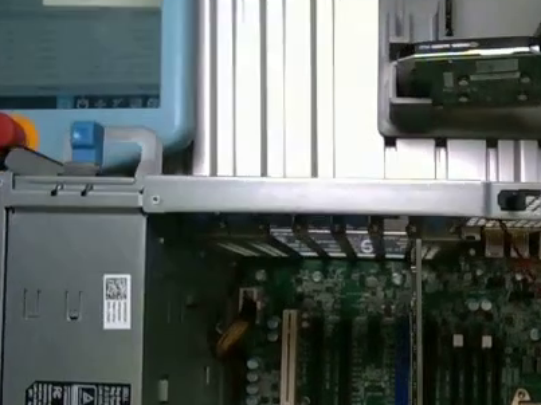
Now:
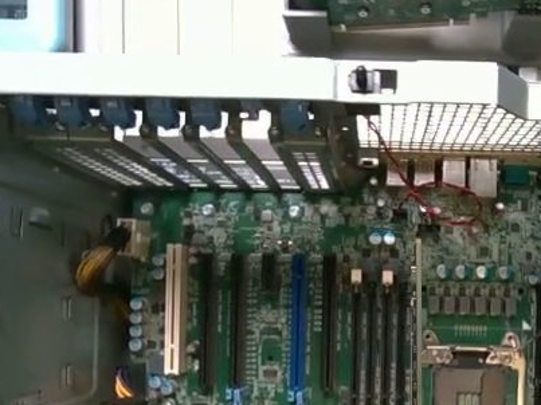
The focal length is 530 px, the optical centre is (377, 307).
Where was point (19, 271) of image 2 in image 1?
[180, 350]
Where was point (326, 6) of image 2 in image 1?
[430, 93]
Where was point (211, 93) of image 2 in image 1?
[373, 211]
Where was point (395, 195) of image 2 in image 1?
[490, 264]
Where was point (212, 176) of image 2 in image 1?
[328, 249]
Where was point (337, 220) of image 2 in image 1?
[436, 286]
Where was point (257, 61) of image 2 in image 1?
[418, 183]
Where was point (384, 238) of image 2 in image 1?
[481, 304]
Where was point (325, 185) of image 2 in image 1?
[430, 257]
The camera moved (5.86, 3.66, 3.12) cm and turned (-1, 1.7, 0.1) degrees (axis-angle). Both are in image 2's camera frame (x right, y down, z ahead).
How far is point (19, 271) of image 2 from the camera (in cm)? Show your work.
Same point in image 1: (180, 350)
Lens distortion: small
With the camera's turn undone = (180, 350) rotated by (1, -1.7, -0.1) degrees = (162, 342)
Parallax in x = 162 - 19 = 143 px
Pixels from centre = 162 - 377 = -215 px
Depth = (focal length * move right - pixels from centre * move ahead) / parallax = (530 * 5.86 - (-215) * 3.12) / 143 = (3105.8 - (-670.8)) / 143 = 3776.6 / 143 = 26.4 cm
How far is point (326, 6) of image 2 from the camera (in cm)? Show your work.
Same point in image 1: (430, 93)
Lens distortion: small
With the camera's turn undone = (430, 93) rotated by (1, -1.7, -0.1) degrees = (414, 83)
Parallax in x = 414 - 326 = 88 px
Pixels from centre = 414 - 377 = 37 px
Depth = (focal length * move right - pixels from centre * move ahead) / parallax = (530 * 5.86 - 37 * 3.12) / 88 = (3105.8 - 115.44) / 88 = 2990.36 / 88 = 34.0 cm
